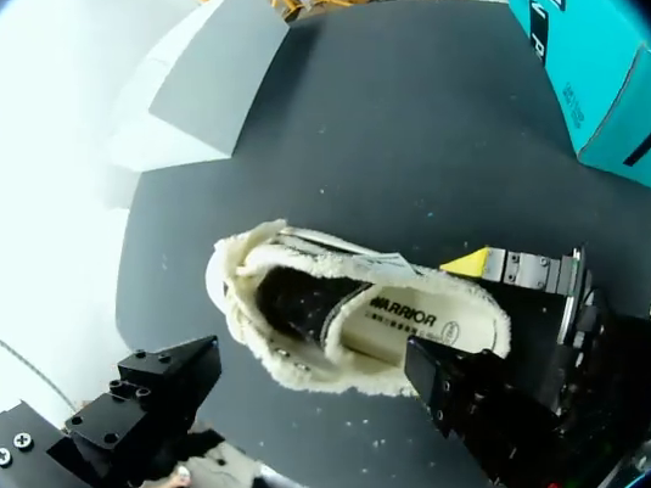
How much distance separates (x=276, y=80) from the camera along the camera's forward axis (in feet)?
1.051

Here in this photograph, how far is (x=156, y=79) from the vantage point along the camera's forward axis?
1.456 ft

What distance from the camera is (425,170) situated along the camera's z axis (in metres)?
0.209

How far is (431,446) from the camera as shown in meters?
0.156

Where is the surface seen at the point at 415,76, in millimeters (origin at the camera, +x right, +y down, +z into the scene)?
(101, -184, 226)

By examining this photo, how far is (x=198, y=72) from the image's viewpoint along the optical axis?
23.9 centimetres

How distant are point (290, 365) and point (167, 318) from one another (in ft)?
1.048

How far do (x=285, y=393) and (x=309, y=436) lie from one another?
2.09 inches

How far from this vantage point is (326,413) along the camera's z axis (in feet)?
0.670

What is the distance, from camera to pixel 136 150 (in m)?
0.330

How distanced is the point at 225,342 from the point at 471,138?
0.339 meters

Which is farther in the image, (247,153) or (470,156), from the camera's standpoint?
(247,153)

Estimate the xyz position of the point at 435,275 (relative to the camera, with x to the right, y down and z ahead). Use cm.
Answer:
(6.5, 1.8, 14.2)

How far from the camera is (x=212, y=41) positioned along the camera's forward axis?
236mm

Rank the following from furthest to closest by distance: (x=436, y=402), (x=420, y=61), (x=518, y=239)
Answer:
(x=420, y=61), (x=518, y=239), (x=436, y=402)

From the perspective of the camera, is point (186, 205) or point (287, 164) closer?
point (287, 164)

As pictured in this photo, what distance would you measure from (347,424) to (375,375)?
104 millimetres

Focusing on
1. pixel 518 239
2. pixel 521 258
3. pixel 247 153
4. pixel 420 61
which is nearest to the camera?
pixel 521 258

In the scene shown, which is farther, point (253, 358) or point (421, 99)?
point (253, 358)

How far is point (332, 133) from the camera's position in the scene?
259mm

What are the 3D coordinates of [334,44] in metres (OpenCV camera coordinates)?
(0.016, -0.287, 0.288)

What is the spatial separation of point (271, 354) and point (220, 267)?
7.9cm

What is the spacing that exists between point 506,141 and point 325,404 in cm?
29.3
